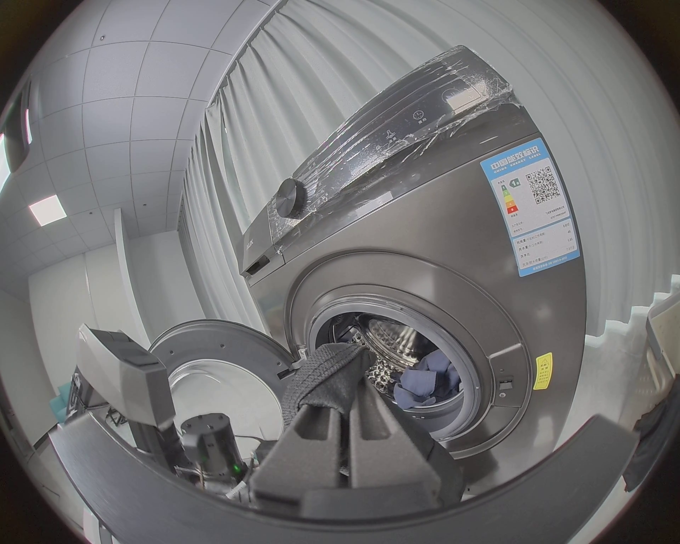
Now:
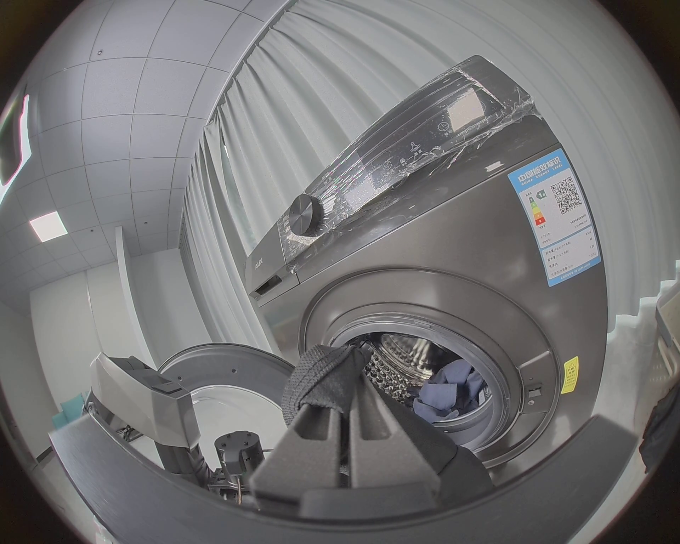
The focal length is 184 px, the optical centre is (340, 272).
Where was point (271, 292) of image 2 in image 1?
[260, 272]
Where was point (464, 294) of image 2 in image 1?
[434, 279]
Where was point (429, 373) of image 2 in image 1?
[414, 361]
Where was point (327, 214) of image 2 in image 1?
[310, 197]
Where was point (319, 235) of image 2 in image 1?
[302, 217]
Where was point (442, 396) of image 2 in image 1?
[421, 382]
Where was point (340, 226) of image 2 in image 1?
[321, 209]
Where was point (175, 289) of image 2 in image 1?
[172, 271]
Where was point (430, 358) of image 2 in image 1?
[416, 347]
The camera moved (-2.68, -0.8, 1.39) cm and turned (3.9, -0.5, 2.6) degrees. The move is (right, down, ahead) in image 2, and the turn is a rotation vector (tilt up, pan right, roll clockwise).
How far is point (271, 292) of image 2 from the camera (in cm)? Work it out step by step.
Match in image 1: (260, 272)
Lens distortion: small
Corrected for the turn = (260, 272) rotated by (-3.9, 0.5, -2.6) degrees = (262, 288)
Disparity in x = 262 - 271 = -9 px, too small to triangulate
Depth ~ 38.0 cm
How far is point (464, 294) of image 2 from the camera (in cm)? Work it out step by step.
Match in image 1: (434, 279)
Lens distortion: too large to triangulate
Depth ~ 17.3 cm
